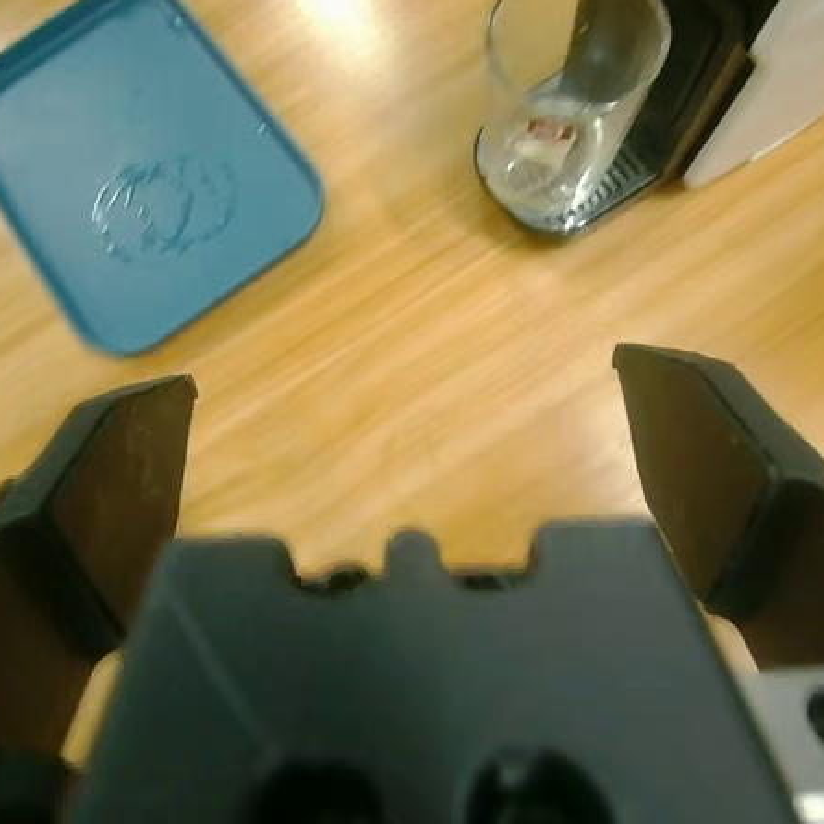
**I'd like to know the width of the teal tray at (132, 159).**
My estimate is 0.168 meters.

